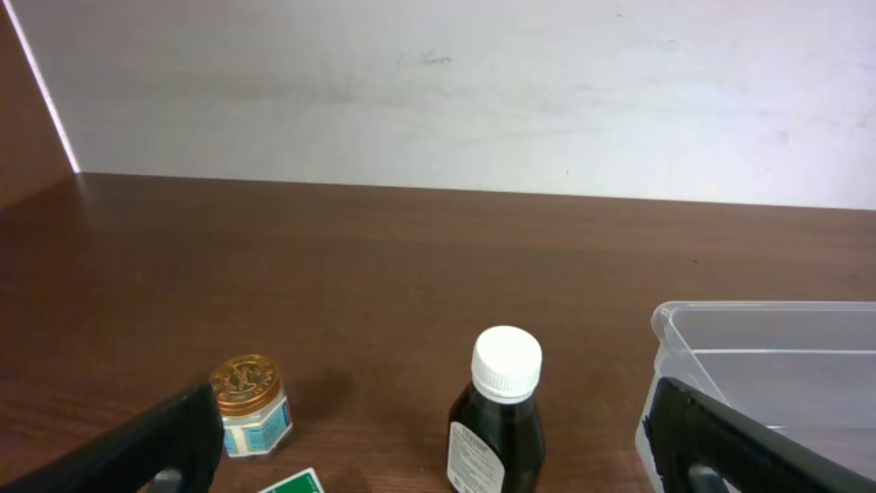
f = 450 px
If a waterline drawn on the image rose steadily from its bottom edge, which of the dark bottle at pixel column 497, row 438 or the white cap at pixel column 507, row 360 would it reach last?
[A] the white cap
[B] the dark bottle
[A]
Pushing a blind up over this picture from the bottom, which disappears first: the white cap at pixel column 507, row 360 or the dark bottle at pixel column 497, row 438?
[A] the dark bottle
[B] the white cap
[A]
